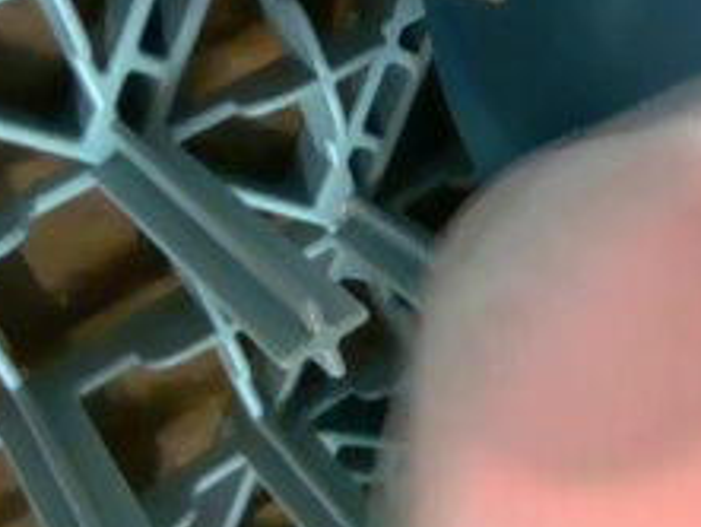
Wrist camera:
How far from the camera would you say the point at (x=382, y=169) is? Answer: about 0.225 m
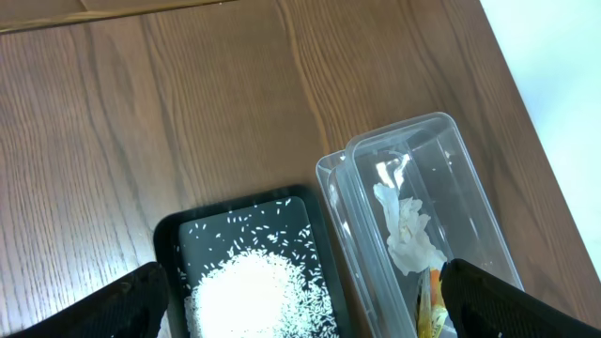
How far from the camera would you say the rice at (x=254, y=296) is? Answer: about 0.367 m
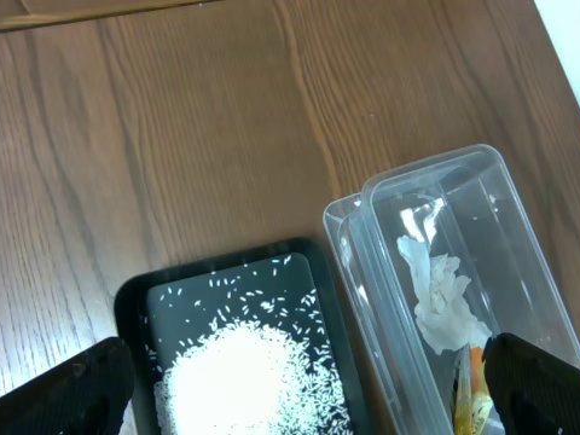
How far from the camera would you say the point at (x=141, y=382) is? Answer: about 0.356 m
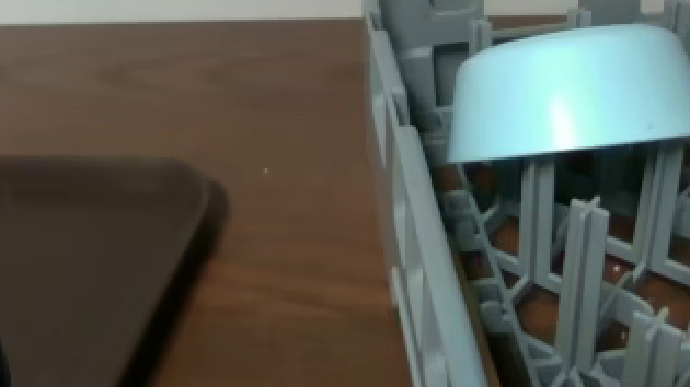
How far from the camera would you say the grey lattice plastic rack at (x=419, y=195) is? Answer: about 0.222 m
